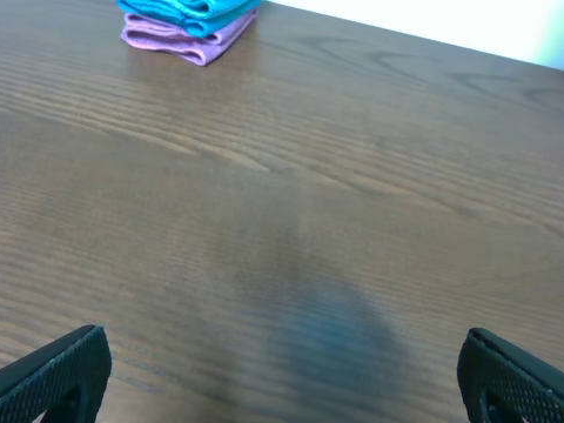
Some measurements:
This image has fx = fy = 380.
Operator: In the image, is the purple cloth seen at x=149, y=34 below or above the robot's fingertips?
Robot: above
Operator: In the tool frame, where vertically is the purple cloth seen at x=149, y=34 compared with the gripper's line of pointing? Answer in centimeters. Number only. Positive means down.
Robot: -6.4
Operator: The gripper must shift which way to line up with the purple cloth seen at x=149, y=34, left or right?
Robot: left
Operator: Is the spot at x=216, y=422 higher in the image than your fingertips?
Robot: no
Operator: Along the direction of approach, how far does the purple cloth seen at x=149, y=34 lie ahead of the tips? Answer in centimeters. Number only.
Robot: 37.7
